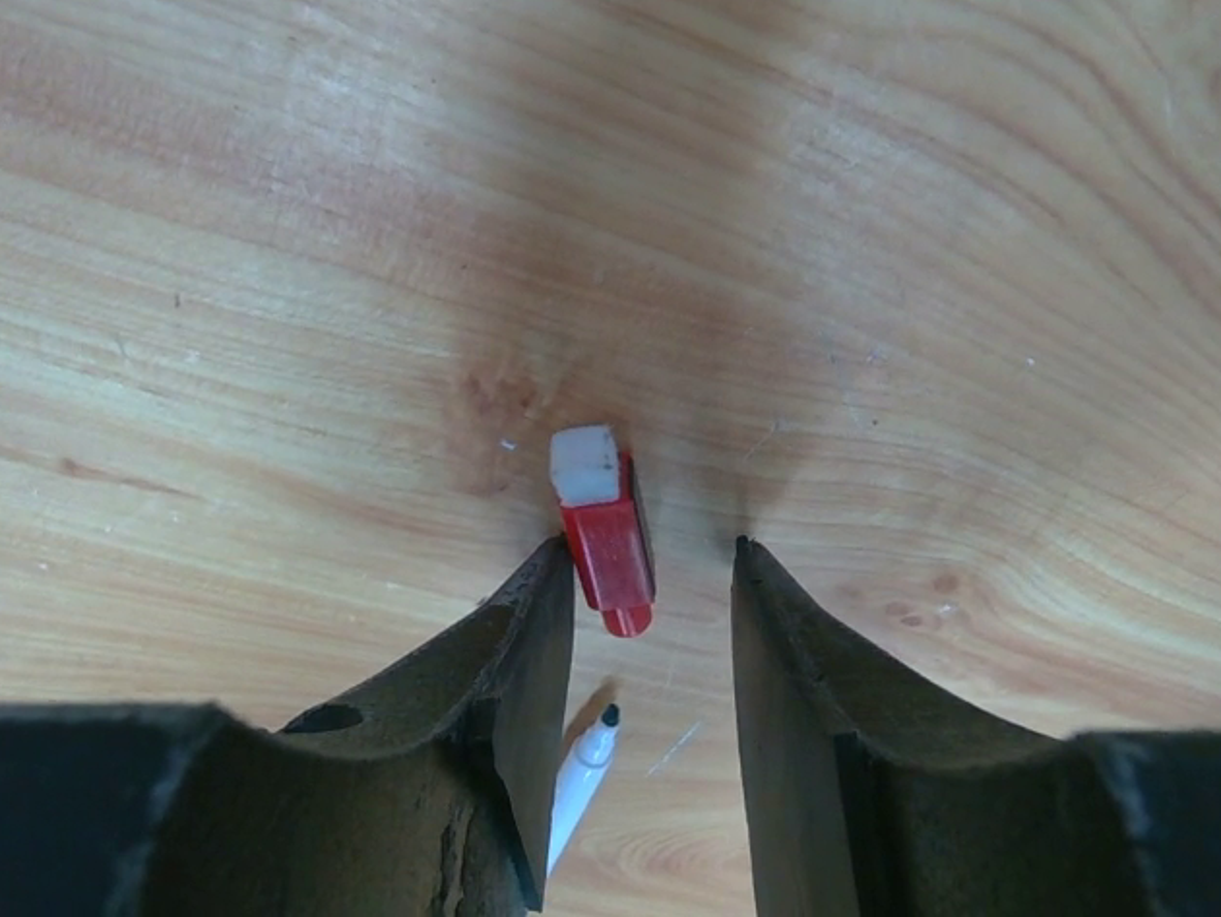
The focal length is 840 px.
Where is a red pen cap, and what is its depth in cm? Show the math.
Pixel: (601, 518)
Edge pixels: (566, 539), (644, 524)
Size in pixels = sqrt((644 - 566)**2 + (539 - 524)**2) = 79 px
True size ~ 1.3 cm
Distance = focal length * true size / size in pixels = 840 * 1.3 / 79 = 13.8 cm
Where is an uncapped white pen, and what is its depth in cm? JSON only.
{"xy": [584, 770], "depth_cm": 18.4}
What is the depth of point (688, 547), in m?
0.152
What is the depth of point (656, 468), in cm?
14.0
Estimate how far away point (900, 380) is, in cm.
13.3
